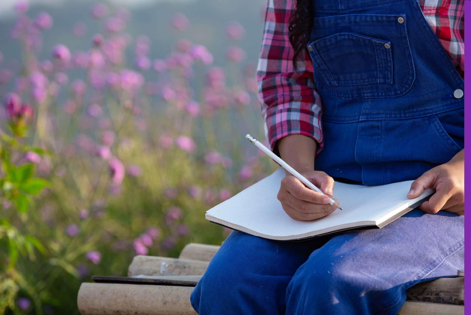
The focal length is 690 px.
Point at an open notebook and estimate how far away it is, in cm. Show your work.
Pixel: (285, 228)
Endpoints: (206, 216), (434, 192)
Apparent span = sqrt((434 - 206)**2 + (216 - 192)**2) = 229 px
Physical span ~ 32.5 cm
Distance = focal length * physical span / apparent span = 690 * 32.5 / 229 = 97.9 cm
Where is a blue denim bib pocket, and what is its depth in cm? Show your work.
Pixel: (361, 56)
Endpoints: (307, 48), (413, 63)
Apparent span = sqrt((413 - 307)**2 + (63 - 48)**2) = 107 px
Physical span ~ 16.0 cm
Distance = focal length * physical span / apparent span = 690 * 16.0 / 107 = 103.2 cm
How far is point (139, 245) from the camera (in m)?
1.55
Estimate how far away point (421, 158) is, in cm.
98.8
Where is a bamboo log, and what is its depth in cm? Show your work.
Pixel: (165, 266)
Endpoints: (129, 265), (206, 267)
Apparent span = sqrt((206 - 129)**2 + (267 - 265)**2) = 77 px
Physical span ~ 14.2 cm
Distance = focal length * physical span / apparent span = 690 * 14.2 / 77 = 127.2 cm
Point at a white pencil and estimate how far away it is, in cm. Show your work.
Pixel: (288, 168)
Endpoints: (246, 135), (341, 209)
Apparent span = sqrt((341 - 246)**2 + (209 - 135)**2) = 120 px
Physical span ~ 16.7 cm
Distance = focal length * physical span / apparent span = 690 * 16.7 / 120 = 96.0 cm
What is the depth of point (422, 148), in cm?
98.8
